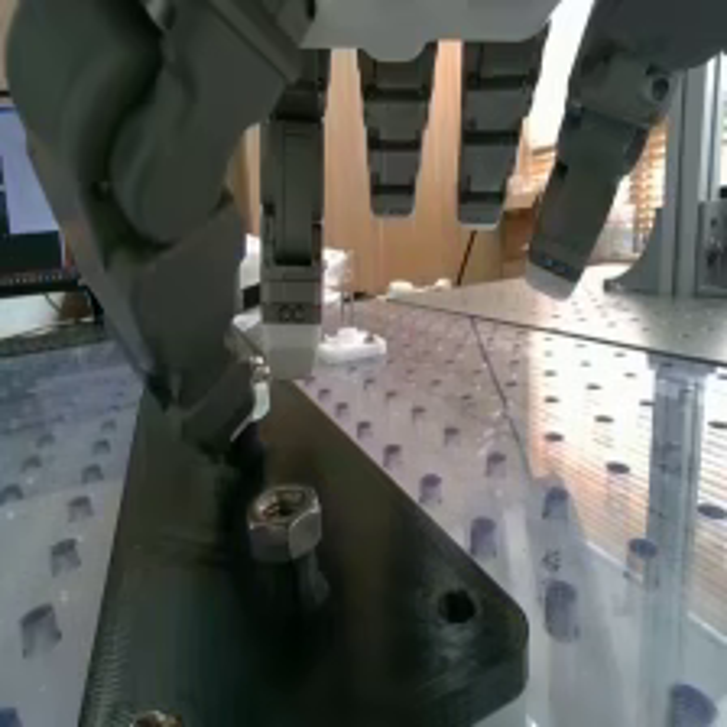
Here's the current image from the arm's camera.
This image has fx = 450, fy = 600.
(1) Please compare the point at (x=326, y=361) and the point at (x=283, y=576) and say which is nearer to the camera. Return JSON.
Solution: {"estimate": "point at (x=283, y=576)"}
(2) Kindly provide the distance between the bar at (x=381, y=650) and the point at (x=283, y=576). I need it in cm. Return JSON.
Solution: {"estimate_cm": 2.0}
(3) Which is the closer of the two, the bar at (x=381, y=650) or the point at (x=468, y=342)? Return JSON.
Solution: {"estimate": "bar at (x=381, y=650)"}
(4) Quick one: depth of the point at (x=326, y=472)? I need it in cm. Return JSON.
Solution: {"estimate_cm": 12.8}
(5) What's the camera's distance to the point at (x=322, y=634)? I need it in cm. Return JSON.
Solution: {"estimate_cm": 7.5}
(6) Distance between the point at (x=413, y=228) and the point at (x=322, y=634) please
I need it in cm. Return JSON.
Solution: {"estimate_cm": 296.8}
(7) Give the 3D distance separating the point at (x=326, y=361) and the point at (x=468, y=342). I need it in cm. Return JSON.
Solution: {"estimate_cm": 9.5}
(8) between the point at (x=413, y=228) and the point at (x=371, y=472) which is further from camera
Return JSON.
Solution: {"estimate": "point at (x=413, y=228)"}
